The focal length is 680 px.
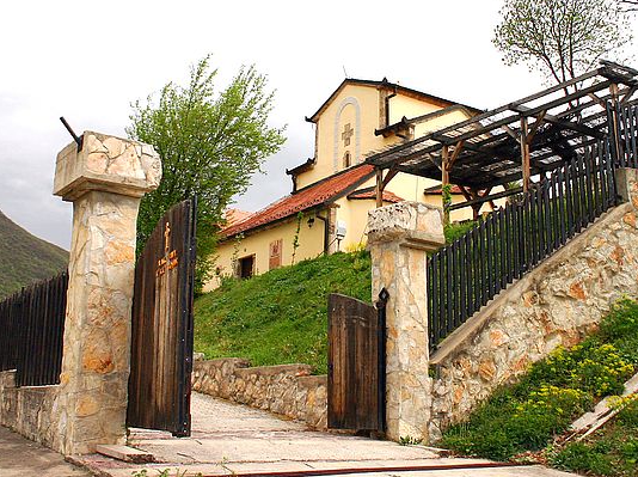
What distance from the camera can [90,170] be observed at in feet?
17.4

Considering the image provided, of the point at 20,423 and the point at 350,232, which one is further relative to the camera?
the point at 350,232

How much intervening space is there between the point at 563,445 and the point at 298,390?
3726 millimetres

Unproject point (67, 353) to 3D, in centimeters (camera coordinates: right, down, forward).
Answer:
(-198, 90, 541)

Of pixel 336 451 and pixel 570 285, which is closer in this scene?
pixel 336 451

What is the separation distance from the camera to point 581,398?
24.6ft

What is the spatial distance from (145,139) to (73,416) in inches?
692

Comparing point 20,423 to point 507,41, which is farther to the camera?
point 507,41

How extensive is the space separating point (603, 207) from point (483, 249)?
270cm

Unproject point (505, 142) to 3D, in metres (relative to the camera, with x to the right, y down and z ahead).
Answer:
(4.51, -2.32, 16.51)

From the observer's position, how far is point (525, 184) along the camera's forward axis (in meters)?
14.7

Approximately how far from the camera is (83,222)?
555 centimetres

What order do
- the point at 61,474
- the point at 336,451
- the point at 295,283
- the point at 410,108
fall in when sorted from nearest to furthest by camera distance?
the point at 61,474, the point at 336,451, the point at 295,283, the point at 410,108

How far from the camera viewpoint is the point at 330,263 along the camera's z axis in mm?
17000

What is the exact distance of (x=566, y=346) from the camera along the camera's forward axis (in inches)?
354

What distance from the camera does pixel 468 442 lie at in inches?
279

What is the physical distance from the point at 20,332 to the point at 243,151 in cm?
1564

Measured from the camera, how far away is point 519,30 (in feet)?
84.1

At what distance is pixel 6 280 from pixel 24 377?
1770 inches

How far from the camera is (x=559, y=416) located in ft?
23.7

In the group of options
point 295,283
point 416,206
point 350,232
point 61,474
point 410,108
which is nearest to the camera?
point 61,474

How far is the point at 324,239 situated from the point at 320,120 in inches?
357

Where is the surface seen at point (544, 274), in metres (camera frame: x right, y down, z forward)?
(2.95, 0.46, 9.05)
